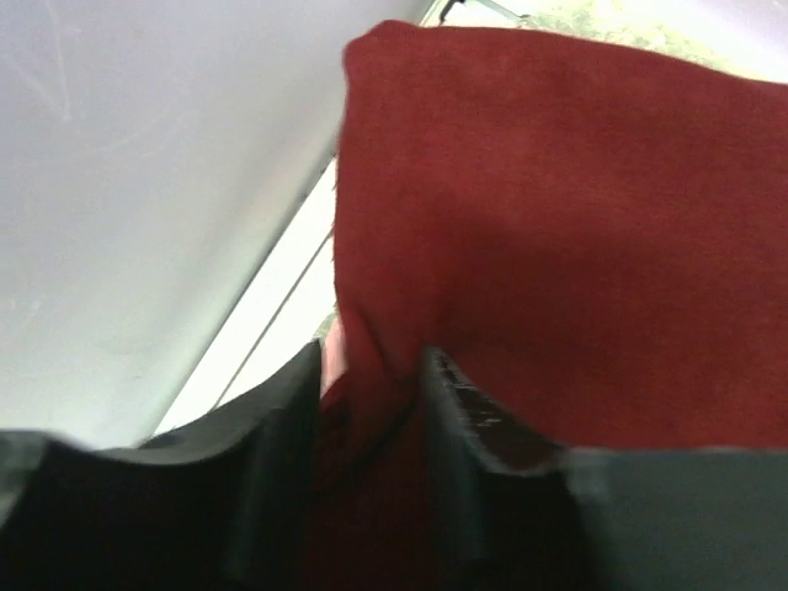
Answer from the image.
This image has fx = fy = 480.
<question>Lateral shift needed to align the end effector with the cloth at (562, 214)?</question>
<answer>62 mm right</answer>
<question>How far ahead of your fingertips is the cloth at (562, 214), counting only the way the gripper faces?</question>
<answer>42 mm</answer>
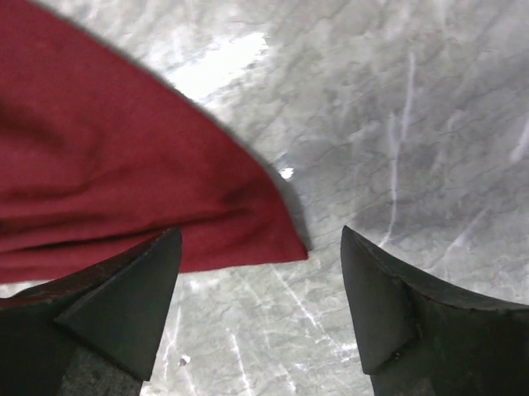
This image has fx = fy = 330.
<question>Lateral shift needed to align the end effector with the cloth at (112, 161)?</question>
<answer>80 mm left</answer>
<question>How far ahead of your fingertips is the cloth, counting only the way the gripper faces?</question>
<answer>43 mm</answer>
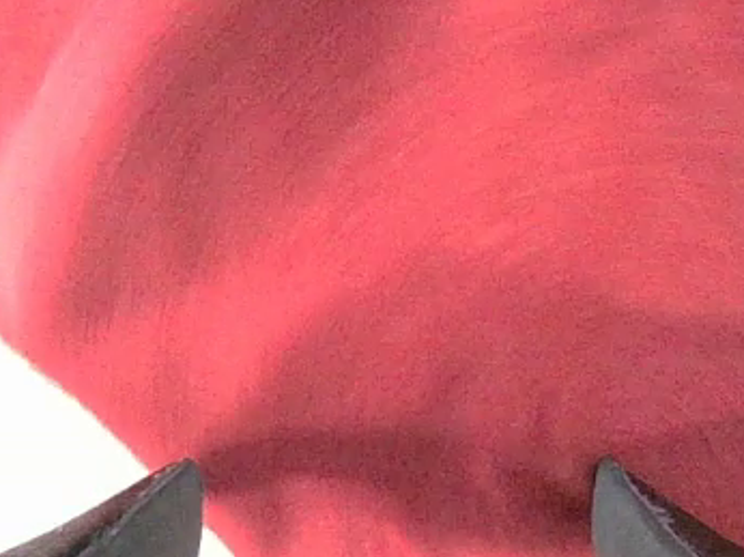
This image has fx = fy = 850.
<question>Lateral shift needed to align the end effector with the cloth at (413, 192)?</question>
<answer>4 mm right</answer>
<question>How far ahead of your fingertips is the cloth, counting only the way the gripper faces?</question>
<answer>28 mm</answer>
